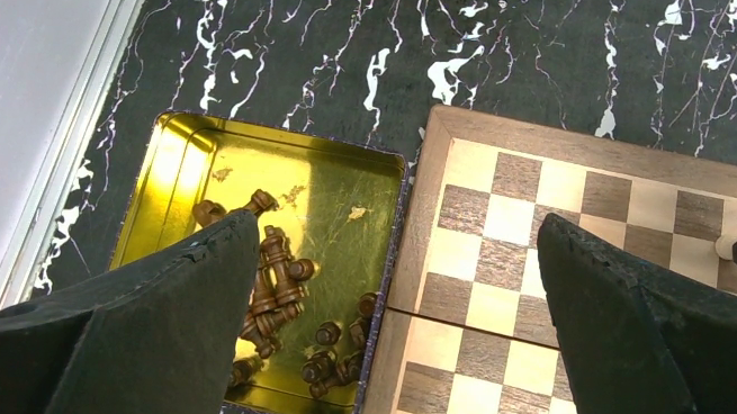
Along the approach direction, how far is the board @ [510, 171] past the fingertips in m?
0.127

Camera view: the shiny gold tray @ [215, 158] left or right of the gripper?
left

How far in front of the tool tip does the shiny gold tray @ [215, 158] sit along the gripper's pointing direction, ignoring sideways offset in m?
0.156

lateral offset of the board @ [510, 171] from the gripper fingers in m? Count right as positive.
0.074

